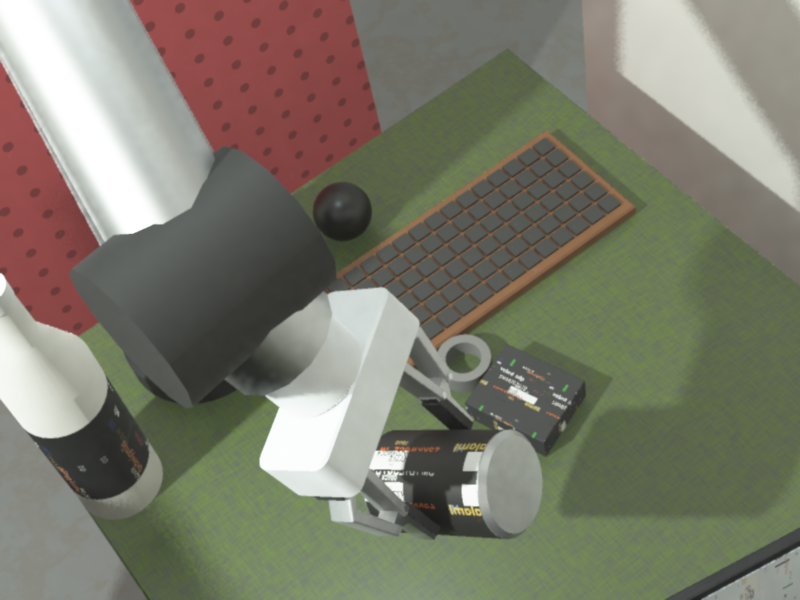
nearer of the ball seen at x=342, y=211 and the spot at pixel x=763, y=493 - the spot at pixel x=763, y=493
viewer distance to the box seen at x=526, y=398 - 115.4 cm
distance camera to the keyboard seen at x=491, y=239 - 126.6 cm
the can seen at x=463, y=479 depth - 90.6 cm
